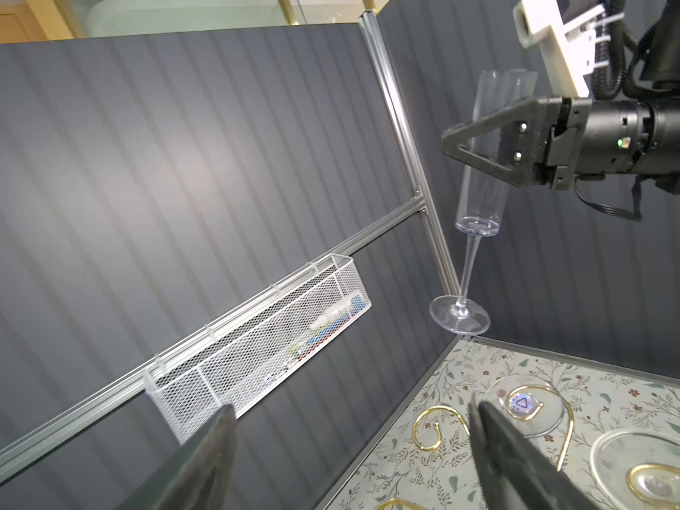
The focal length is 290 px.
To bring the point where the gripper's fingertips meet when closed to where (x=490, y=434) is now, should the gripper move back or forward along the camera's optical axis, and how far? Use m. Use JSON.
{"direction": "back", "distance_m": 0.018}

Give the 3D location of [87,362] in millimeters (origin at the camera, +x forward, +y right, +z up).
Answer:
(463, -390, -156)

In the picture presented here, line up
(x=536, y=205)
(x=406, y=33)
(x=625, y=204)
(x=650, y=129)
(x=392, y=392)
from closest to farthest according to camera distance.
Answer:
(x=650, y=129) < (x=625, y=204) < (x=536, y=205) < (x=406, y=33) < (x=392, y=392)

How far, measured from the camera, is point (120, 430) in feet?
1.583

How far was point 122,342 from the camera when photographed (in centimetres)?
48.7

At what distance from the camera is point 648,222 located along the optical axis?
0.512 metres

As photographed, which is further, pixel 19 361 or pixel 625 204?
pixel 625 204

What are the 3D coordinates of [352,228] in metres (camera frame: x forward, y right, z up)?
(0.747, 0.036, 0.063)

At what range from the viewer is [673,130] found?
0.213m

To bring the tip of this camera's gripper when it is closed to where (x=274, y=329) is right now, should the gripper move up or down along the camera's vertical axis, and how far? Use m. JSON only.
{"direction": "down", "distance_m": 0.073}

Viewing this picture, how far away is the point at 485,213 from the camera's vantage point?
286 mm

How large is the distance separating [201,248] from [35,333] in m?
0.243

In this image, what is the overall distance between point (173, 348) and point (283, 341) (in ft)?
0.620

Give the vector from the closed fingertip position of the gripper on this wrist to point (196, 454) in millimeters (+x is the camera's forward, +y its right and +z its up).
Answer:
(-20, -40, 4)

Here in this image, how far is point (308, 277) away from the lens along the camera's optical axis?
2.116ft

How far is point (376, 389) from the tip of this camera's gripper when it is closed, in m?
0.755

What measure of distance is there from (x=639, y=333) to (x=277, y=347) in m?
0.781

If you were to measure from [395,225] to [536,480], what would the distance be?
0.792 m

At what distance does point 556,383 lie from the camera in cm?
64.6

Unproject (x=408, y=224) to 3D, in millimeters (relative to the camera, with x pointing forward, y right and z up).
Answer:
(861, 209, 86)

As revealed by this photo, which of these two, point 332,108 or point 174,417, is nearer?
point 174,417

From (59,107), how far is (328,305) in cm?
52.1

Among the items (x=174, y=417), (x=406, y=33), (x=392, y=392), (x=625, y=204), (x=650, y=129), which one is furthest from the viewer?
(x=392, y=392)

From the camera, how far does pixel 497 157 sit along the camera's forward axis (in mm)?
259

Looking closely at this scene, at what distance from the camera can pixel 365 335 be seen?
2.507 feet

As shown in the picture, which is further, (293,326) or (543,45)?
(293,326)

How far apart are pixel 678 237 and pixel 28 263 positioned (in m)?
1.064
